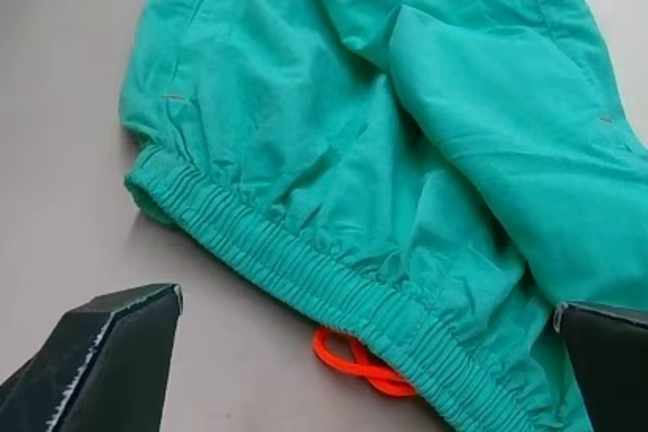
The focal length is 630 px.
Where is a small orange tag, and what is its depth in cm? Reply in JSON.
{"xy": [358, 361], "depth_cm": 22.5}
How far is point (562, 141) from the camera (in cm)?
25.3
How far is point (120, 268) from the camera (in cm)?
22.7
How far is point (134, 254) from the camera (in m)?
0.232
